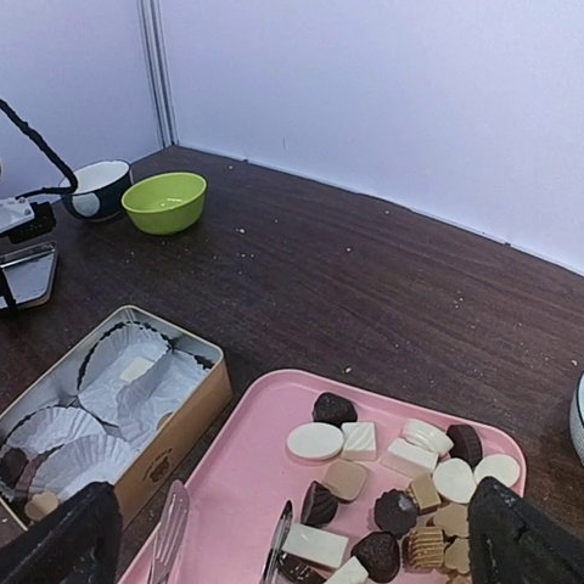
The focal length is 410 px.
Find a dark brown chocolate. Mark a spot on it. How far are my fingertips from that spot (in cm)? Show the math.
Where the fingertips would meet: pixel (292, 510), depth: about 9.2 cm
Dark brown chocolate: pixel (335, 410), depth: about 29.1 cm
Ahead = object depth - fingertip depth = 29.1 - 9.2 = 19.9 cm
Right of the fingertips: about 3.4 cm
Down from the fingertips: about 3.4 cm
Straight-line distance = sqrt(ahead^2 + right^2 + down^2) = sqrt(19.9^2 + 3.4^2 + 3.4^2) = 20.5 cm
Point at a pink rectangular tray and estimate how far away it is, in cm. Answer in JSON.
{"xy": [246, 477], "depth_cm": 26.8}
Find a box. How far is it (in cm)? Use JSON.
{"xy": [54, 388], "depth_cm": 29.2}
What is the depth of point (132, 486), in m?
0.230
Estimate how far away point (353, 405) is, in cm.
29.6
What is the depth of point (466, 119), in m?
0.460
